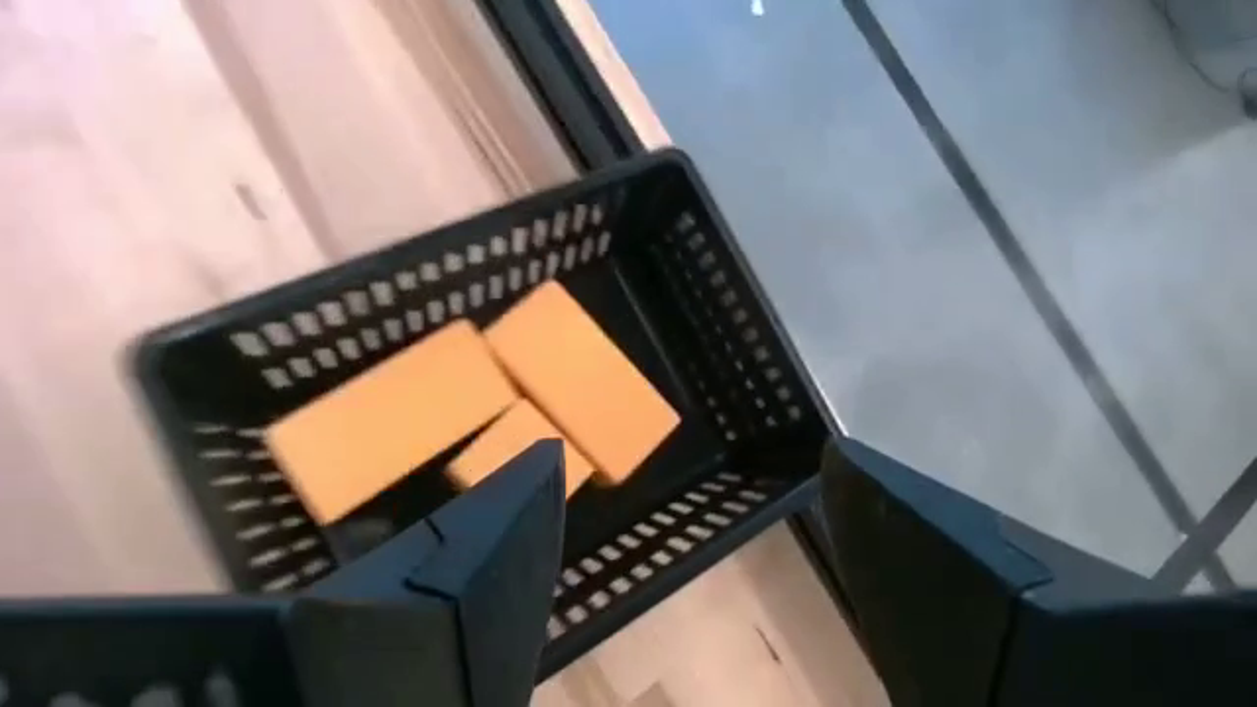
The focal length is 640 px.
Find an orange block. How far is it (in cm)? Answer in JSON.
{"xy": [382, 423], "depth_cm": 17.2}
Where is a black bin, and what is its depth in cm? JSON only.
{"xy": [621, 234], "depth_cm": 22.7}
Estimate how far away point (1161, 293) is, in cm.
159.5
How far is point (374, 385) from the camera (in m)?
0.17
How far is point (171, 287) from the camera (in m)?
0.19
